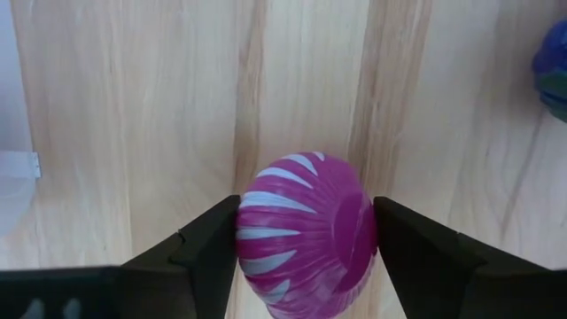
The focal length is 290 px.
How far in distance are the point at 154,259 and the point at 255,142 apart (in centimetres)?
6.6

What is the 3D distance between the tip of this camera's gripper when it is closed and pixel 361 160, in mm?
30

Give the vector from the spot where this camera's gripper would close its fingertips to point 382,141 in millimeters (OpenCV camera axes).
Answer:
(29, -28, 5)

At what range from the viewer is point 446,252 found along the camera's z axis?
0.216 ft

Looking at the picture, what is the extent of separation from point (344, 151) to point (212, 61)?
6.3cm

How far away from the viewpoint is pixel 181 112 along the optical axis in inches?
4.62

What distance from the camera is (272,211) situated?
0.272 ft

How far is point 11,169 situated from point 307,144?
0.133 meters

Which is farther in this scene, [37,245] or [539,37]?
[37,245]

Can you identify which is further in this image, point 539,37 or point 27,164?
point 27,164

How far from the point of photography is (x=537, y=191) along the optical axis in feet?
0.381

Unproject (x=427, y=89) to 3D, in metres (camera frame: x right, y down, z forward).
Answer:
(0.054, -0.028, 0.110)

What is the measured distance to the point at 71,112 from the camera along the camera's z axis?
120mm

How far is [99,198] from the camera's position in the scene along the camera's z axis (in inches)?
5.06

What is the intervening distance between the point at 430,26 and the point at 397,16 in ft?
0.041

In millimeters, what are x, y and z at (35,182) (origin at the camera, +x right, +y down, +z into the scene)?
(-113, 9, 128)

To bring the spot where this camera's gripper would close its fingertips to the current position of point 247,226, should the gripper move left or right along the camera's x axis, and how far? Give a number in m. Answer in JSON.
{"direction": "left", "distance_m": 0.021}

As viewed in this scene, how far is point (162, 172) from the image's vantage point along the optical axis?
0.406ft

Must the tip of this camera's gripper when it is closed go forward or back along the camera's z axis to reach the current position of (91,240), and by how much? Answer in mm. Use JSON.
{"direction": "forward", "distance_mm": 24}

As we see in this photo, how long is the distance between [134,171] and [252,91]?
6.3cm

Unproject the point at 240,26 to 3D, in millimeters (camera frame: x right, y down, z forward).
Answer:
(-17, -52, 108)

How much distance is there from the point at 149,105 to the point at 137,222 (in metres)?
0.054

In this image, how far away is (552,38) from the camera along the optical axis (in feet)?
0.285

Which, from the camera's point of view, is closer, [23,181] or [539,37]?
[539,37]

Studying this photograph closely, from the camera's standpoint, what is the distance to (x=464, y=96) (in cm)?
10.9
